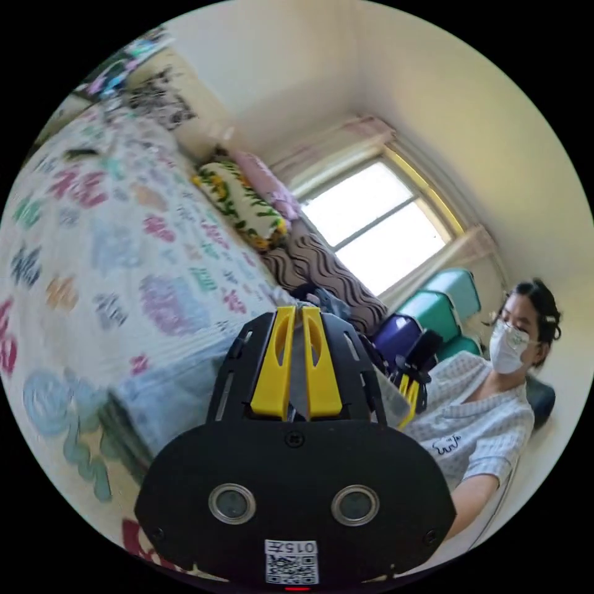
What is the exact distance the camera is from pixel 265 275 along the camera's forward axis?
4.595 feet

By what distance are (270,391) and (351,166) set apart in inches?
121.47

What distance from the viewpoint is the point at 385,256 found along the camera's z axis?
6.991 ft

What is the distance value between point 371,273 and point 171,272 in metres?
2.218

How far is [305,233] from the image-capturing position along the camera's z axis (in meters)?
1.841

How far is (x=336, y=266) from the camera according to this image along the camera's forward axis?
5.463 feet

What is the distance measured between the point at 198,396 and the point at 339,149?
9.184 ft

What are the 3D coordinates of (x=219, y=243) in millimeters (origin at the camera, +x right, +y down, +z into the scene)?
(-442, -334, 873)

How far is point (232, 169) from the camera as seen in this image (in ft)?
4.272

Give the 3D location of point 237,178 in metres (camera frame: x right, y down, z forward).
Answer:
(-0.558, -1.141, 1.289)

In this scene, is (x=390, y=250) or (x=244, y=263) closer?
(x=244, y=263)

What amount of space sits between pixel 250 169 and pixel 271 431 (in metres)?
1.962

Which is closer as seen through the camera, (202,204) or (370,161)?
(202,204)

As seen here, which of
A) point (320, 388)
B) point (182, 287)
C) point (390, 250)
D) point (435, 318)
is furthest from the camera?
point (390, 250)

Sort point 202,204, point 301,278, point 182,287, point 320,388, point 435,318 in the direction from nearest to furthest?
point 320,388
point 182,287
point 202,204
point 435,318
point 301,278

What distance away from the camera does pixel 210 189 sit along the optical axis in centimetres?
114.9

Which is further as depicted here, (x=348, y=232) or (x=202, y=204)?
(x=348, y=232)

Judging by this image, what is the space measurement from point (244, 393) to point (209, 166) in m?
1.891

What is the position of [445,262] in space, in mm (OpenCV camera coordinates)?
(1681, -480, 1550)

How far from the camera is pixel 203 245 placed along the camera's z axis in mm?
692

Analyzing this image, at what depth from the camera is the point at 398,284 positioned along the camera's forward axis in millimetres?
2052

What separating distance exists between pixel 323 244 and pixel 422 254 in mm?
1489

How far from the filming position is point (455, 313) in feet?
3.493
